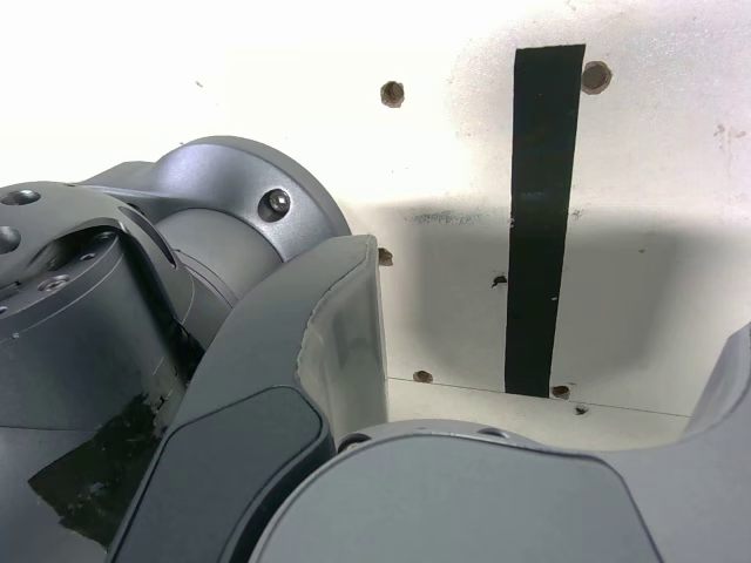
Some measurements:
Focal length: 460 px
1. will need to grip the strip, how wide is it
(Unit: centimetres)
1.9
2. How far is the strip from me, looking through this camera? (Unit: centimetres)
14.2
